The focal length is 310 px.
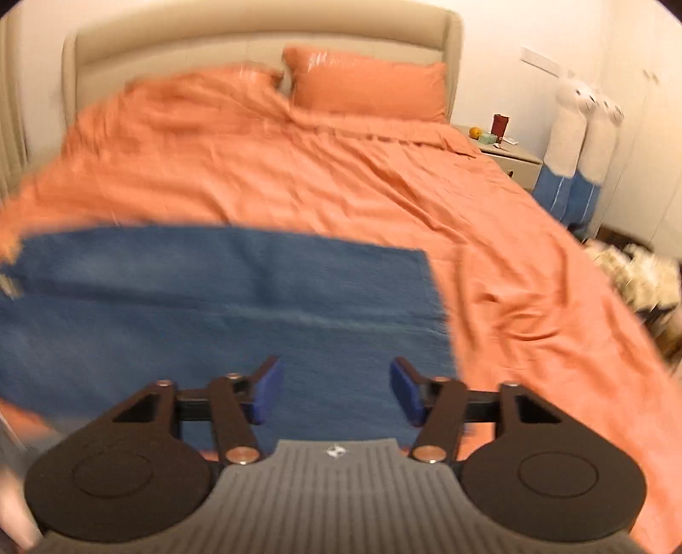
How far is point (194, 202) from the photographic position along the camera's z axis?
1.959 feet

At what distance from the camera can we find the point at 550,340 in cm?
38.3

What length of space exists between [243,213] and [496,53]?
5.309 feet

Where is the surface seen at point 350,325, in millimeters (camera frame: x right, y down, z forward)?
(16, 47, 383)

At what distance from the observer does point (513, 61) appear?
1.22 metres

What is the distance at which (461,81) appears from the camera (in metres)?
1.27

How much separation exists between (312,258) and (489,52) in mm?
1596

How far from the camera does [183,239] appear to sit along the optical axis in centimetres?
51.3

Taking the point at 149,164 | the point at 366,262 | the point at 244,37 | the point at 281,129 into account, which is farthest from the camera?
the point at 244,37

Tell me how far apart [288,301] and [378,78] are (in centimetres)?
104.5

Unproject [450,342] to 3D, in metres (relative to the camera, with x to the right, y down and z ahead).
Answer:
(0.144, 0.071, 0.381)

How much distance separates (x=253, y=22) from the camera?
971mm

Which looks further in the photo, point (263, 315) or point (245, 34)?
point (245, 34)

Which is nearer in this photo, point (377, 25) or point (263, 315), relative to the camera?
point (263, 315)

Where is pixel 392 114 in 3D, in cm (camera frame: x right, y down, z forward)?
(20.7, -64.1, 105.5)

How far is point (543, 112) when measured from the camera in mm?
1418

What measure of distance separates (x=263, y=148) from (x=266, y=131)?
14.0 cm

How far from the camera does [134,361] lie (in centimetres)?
32.9

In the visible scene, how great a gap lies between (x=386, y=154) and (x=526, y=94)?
1319 millimetres

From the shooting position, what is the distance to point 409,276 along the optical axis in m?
0.48

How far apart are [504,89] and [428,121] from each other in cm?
74.5

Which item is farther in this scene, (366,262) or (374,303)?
(366,262)

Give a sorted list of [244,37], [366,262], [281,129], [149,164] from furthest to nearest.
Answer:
[244,37] → [281,129] → [149,164] → [366,262]
